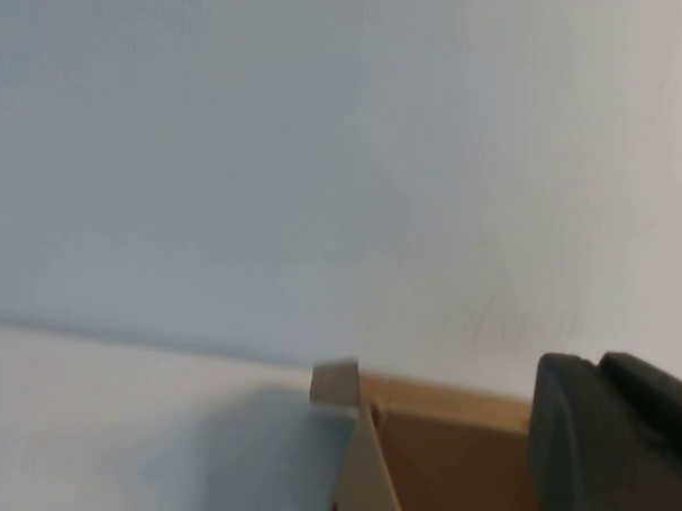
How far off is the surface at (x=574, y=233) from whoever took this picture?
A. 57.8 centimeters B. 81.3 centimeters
B.
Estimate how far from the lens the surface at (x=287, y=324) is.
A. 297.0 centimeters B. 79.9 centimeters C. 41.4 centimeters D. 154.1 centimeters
B.
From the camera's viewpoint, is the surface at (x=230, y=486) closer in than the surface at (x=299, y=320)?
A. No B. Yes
B.
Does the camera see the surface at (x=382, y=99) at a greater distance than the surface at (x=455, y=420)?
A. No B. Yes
B.
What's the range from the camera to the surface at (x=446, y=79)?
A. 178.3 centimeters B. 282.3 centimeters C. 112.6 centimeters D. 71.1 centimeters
D.
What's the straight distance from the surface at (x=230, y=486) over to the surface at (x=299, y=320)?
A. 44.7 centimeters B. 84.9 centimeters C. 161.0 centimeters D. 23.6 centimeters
D.
